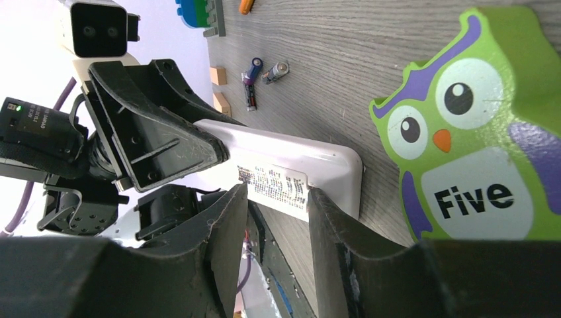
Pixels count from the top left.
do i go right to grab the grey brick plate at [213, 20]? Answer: no
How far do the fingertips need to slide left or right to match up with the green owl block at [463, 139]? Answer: right 2.0 in
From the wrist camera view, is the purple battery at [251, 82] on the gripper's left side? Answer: yes
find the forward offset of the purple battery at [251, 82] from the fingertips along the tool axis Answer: 6.7 in
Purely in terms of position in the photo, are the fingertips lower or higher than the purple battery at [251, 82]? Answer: lower
